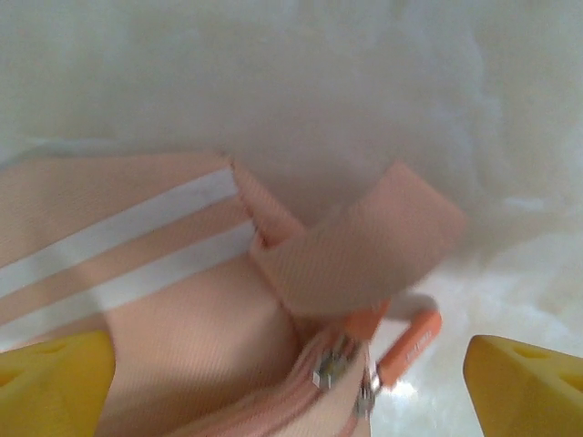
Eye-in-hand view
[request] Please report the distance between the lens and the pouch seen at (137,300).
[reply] ~9.6 centimeters
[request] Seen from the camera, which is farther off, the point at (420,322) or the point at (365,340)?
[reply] the point at (420,322)
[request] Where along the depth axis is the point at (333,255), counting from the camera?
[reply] ~8.6 centimeters
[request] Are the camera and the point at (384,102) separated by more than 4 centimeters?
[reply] yes
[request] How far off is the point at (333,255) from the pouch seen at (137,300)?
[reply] ~5.4 centimeters
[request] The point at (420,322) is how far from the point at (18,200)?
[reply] ~12.4 centimeters
